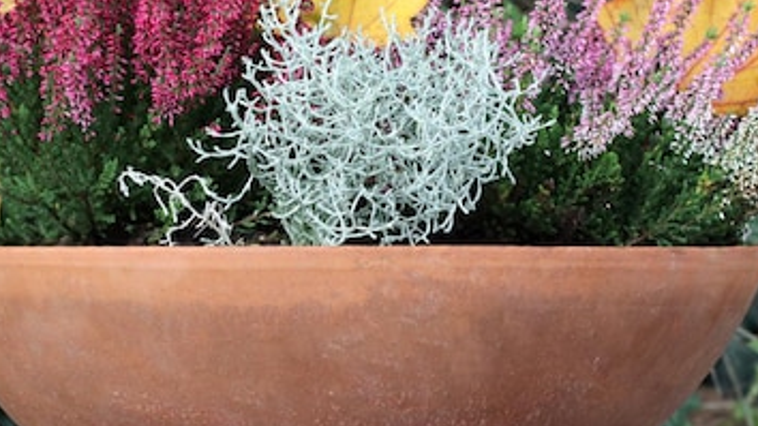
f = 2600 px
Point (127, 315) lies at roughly 1.171 metres from the camera.
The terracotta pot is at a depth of 1.168 metres.
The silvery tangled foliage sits 1.187 metres from the camera.
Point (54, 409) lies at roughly 1.221 metres from the camera.
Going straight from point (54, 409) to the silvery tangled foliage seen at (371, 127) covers 0.202 metres.
